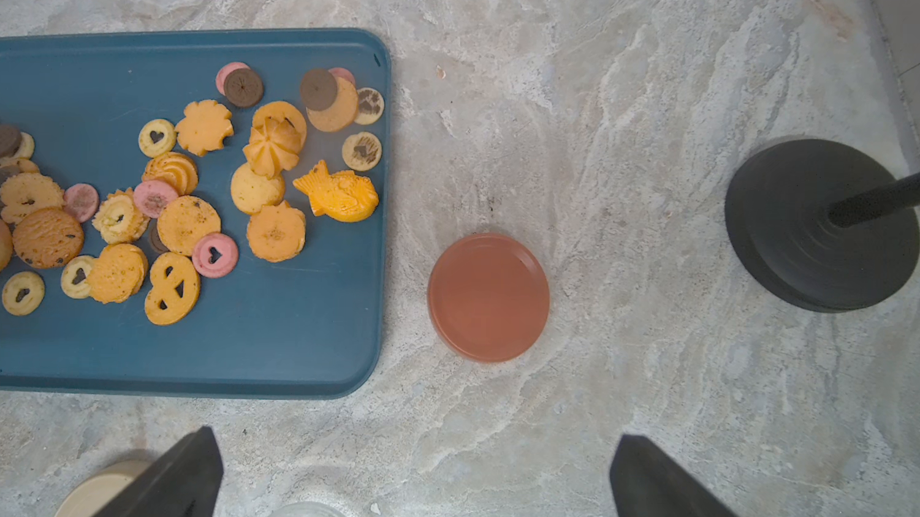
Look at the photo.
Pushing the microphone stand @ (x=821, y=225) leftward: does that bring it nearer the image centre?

yes

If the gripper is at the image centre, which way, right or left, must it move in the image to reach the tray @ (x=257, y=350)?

left

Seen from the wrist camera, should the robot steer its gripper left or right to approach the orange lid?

right

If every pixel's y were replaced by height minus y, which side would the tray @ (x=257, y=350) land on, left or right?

left

